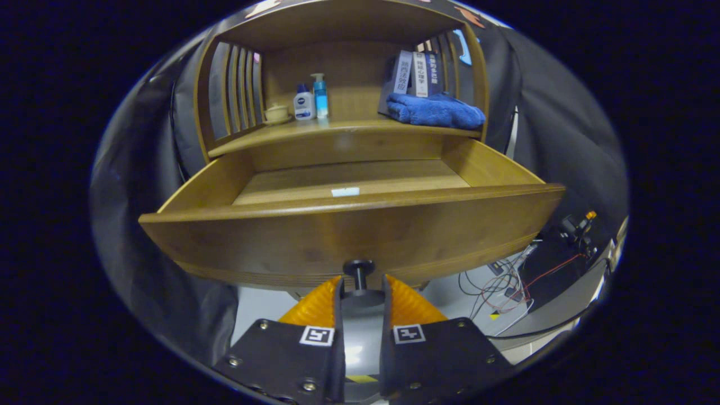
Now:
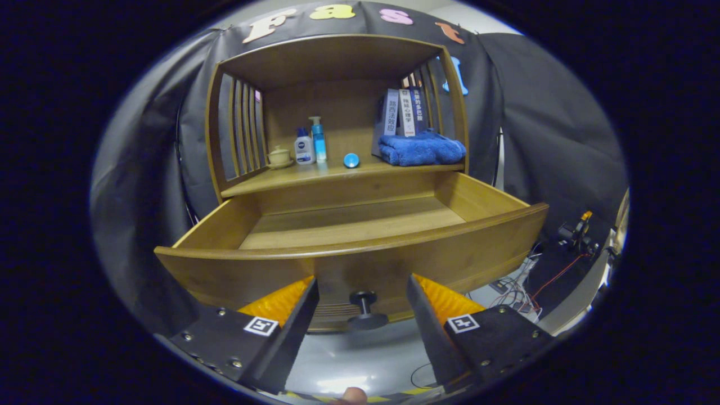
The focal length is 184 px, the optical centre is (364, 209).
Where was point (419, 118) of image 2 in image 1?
[434, 81]
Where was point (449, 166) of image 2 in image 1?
[464, 132]
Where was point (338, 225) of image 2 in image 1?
[335, 187]
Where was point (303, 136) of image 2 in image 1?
[303, 92]
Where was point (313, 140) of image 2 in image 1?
[314, 96]
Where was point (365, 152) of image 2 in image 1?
[371, 110]
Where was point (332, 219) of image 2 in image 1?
[329, 180]
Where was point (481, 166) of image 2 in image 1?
[492, 140]
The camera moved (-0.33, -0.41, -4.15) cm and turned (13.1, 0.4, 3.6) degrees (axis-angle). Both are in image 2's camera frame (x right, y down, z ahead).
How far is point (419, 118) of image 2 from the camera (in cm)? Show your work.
Match in image 1: (434, 81)
Lens distortion: too large to triangulate
Depth ≈ 47.8 cm
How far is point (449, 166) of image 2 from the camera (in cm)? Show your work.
Match in image 1: (464, 132)
Lens distortion: too large to triangulate
Depth ≈ 35.6 cm
